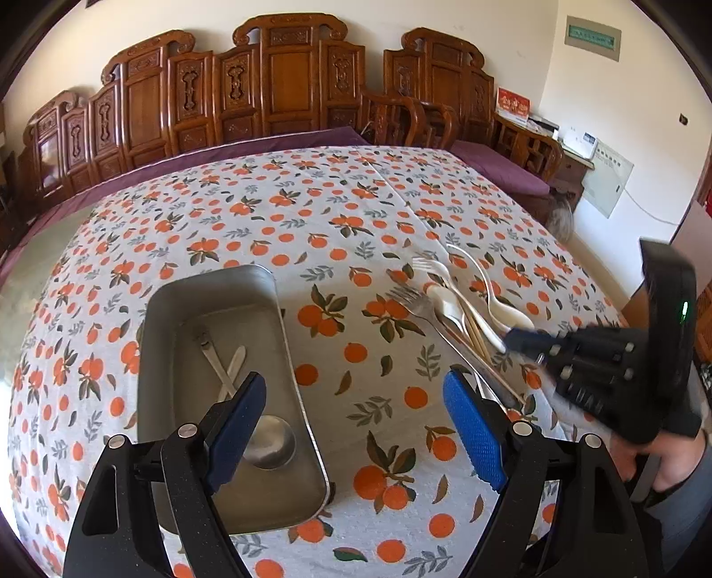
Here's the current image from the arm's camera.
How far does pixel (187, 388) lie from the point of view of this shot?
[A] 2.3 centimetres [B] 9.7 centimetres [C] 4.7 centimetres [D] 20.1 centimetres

[D]

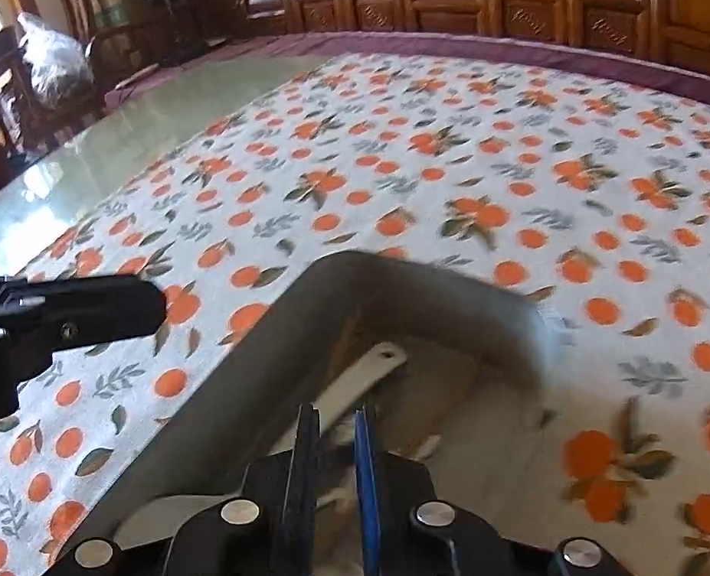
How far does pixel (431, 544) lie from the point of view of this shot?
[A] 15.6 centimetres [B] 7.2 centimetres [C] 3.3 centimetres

[B]

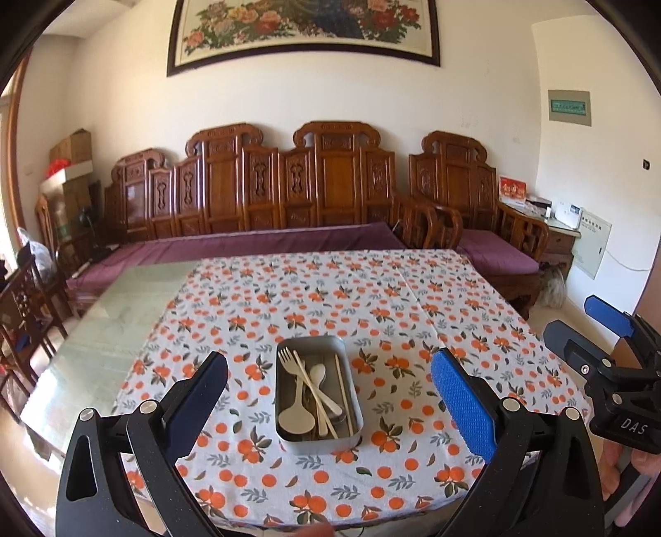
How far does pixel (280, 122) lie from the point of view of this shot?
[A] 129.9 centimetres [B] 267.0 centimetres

[A]

